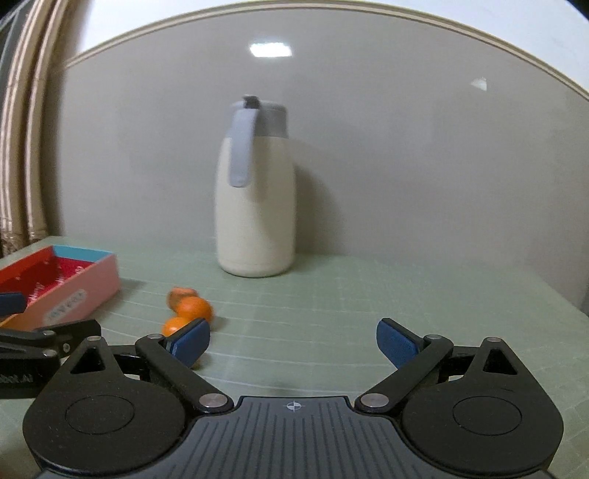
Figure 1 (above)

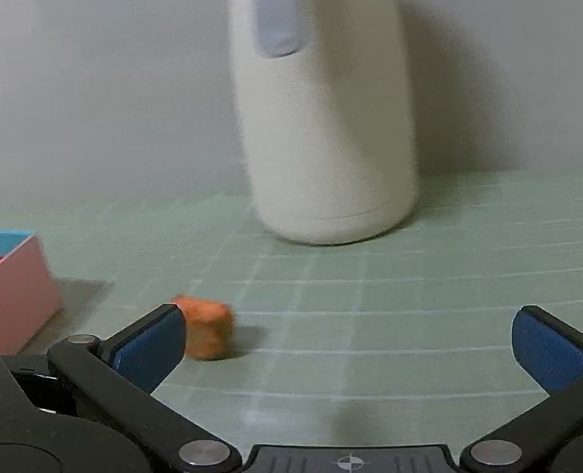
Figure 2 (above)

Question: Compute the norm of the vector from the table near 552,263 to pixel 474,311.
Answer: 0.072 m

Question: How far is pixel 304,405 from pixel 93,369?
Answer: 0.153 m

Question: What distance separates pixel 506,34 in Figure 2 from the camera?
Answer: 0.389 m

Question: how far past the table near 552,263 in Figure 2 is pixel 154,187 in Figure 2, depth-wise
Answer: 0.271 m

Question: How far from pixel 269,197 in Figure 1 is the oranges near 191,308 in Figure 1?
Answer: 0.189 m

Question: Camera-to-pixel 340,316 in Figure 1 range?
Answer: 0.319 m

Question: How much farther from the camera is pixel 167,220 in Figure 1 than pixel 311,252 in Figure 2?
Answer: 0.217 m

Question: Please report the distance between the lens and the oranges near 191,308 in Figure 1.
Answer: 0.264 m

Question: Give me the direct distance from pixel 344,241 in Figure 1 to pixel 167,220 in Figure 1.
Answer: 0.388 m

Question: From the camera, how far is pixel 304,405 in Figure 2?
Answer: 0.220 m

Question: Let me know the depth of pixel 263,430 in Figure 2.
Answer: 0.209 m

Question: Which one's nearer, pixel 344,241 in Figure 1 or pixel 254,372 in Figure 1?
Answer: pixel 254,372 in Figure 1

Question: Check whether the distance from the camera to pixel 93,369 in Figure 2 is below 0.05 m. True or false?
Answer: false

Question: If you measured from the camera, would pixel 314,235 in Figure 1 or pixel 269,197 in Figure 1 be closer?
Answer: pixel 269,197 in Figure 1

